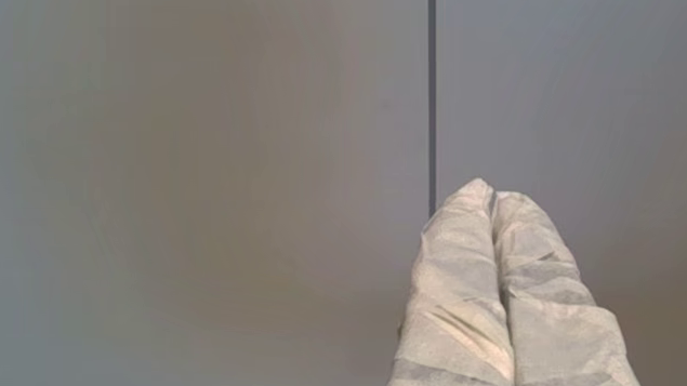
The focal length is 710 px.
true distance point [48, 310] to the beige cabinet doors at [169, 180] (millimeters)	157
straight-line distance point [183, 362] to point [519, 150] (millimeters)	308
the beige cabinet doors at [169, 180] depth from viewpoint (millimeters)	461
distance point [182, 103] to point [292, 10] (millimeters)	88
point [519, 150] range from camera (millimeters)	429
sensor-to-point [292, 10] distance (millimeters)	394
